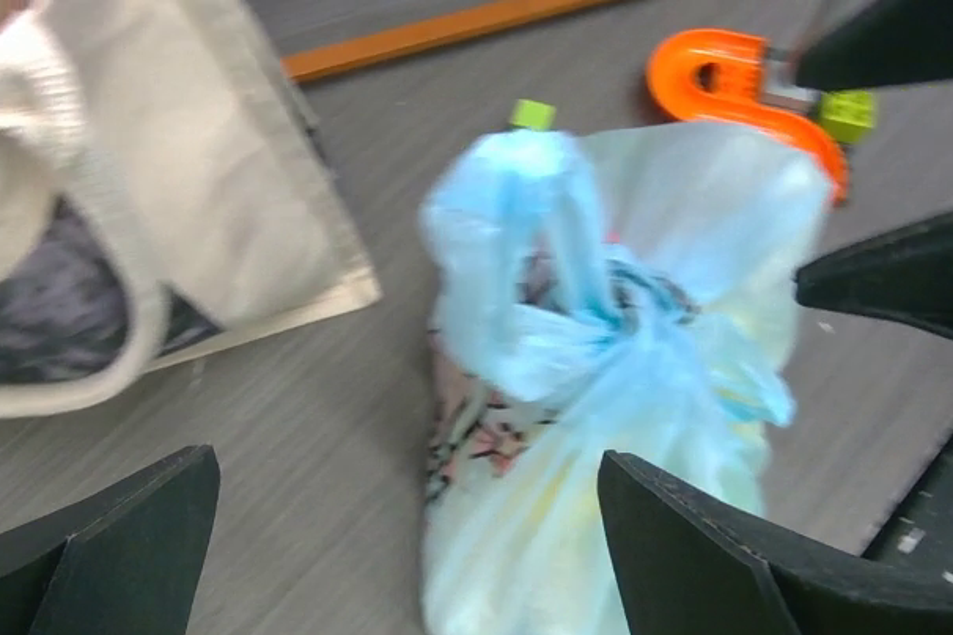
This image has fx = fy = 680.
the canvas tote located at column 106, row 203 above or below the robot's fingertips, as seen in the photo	above
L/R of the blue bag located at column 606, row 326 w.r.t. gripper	right
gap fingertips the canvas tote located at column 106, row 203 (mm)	131
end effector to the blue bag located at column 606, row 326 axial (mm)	94
